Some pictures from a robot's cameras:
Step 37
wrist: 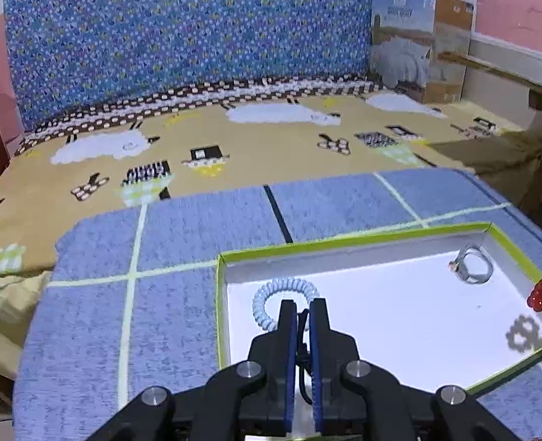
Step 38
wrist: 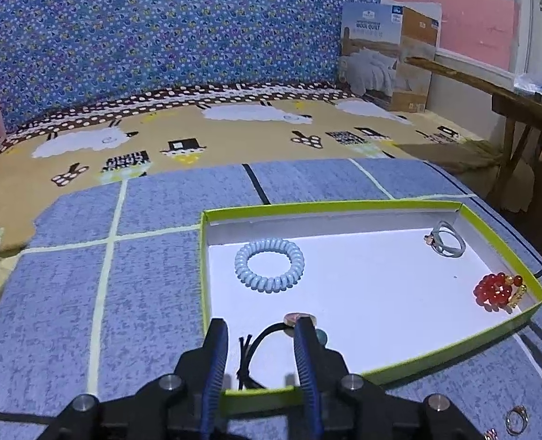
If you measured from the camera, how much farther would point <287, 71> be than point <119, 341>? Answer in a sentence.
Point <287, 71> is farther by 117.5 cm.

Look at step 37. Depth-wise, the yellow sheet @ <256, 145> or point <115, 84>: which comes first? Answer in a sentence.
The yellow sheet @ <256, 145> sits closer.

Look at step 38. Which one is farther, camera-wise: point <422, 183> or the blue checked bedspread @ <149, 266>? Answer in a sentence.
It would be point <422, 183>.

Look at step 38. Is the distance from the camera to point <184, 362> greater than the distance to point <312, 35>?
No.

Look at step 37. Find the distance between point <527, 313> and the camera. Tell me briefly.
Roughly 20.1 cm.

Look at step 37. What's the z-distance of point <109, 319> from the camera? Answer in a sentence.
I'd say 22.4 cm.

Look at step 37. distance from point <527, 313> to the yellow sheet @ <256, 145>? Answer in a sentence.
They're about 62.5 cm apart.

